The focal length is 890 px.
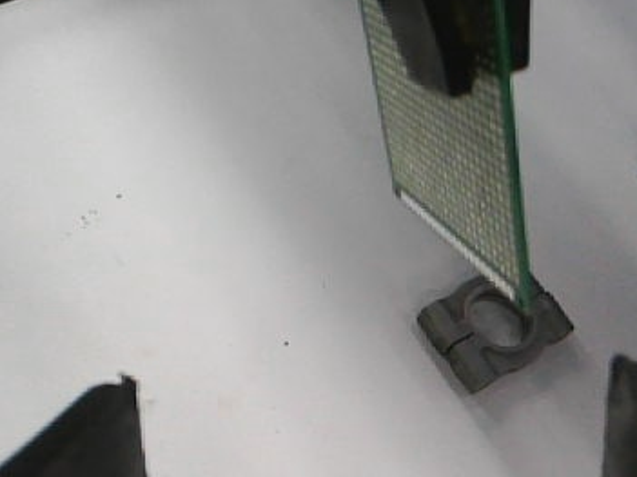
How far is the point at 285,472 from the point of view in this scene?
0.315 m

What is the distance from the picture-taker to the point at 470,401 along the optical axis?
0.336 meters

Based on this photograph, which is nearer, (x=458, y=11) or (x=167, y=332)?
(x=458, y=11)

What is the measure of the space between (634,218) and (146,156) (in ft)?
0.694

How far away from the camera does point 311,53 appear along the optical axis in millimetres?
405

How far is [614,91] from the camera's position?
0.417m

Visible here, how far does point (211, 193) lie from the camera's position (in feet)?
1.193

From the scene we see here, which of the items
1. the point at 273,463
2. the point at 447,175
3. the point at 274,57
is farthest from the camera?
the point at 274,57

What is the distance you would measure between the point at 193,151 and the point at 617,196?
0.187 meters

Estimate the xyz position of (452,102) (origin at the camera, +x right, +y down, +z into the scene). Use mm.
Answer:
(26, -26, 168)

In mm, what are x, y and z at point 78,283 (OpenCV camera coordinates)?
(-89, 17, 338)

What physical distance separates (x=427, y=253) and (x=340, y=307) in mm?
45

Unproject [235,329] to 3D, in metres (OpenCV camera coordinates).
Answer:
(-0.031, 0.034, 0.338)

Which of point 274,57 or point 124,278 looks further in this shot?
point 274,57

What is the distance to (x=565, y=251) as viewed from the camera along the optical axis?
373 millimetres

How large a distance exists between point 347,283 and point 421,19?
0.700 feet

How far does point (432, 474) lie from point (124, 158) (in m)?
0.173

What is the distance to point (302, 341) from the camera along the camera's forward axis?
0.339m

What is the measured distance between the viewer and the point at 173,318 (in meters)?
0.336

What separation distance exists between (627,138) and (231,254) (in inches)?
7.58

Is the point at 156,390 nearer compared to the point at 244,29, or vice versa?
the point at 156,390

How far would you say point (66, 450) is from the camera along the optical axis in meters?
0.096

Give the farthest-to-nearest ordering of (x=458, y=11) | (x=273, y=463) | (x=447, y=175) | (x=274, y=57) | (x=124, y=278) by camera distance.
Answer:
1. (x=274, y=57)
2. (x=124, y=278)
3. (x=273, y=463)
4. (x=447, y=175)
5. (x=458, y=11)
